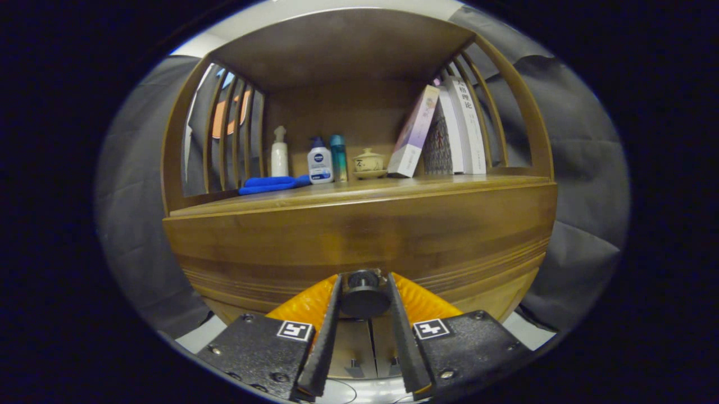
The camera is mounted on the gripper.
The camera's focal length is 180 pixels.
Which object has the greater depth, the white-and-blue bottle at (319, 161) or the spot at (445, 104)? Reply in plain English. The more distant is the white-and-blue bottle at (319, 161).
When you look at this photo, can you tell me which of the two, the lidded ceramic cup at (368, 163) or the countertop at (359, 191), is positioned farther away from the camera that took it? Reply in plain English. The lidded ceramic cup is further away.
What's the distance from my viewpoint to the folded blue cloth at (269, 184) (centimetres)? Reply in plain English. It's roughly 33.5 cm from the lens.
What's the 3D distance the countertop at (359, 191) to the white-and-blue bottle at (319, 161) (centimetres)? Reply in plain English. Estimated: 31.9 cm.
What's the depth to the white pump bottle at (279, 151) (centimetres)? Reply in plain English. 41.4 cm.
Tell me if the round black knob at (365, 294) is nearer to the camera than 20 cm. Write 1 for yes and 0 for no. 1
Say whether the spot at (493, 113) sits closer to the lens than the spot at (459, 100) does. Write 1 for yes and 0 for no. 1
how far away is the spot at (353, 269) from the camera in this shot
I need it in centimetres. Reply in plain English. I'd say 13.9 cm.
